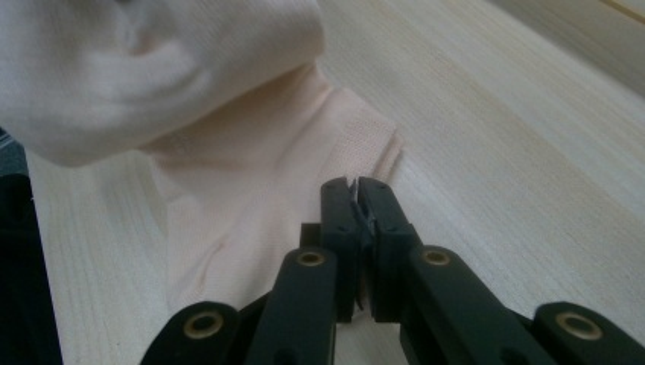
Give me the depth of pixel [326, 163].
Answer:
4.4 inches
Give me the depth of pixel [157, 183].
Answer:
5.5 inches
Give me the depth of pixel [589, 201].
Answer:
4.3 inches
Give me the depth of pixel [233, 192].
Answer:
4.6 inches
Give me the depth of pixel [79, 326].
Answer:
4.9 inches
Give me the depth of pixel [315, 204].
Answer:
4.2 inches
